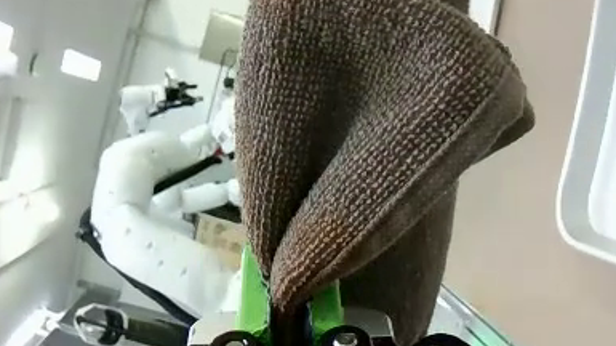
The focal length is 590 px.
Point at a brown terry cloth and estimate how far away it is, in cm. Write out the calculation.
Location: (375, 92)
Edge pixels: (236, 132), (481, 157)
Apparent size = √((481 - 236)² + (157 - 132)²) = 246 px
Actual size ≈ 5.4 cm
Depth = focal length · actual size / apparent size = 590 · 5.4 / 246 = 13.0 cm
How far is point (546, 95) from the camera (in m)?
0.578
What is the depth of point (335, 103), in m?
0.125
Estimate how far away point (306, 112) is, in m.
0.126
